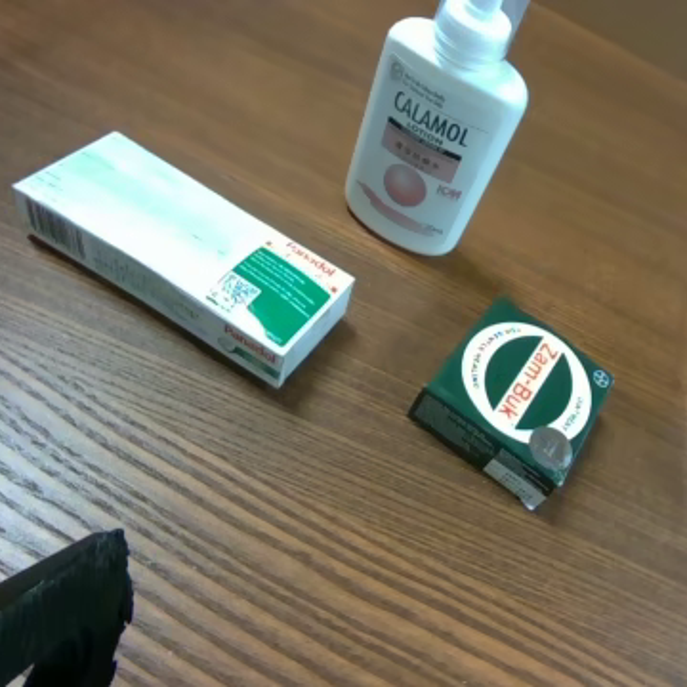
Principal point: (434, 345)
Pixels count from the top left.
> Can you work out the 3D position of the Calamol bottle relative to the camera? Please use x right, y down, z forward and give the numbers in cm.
(0.7, -9.7, 23.9)
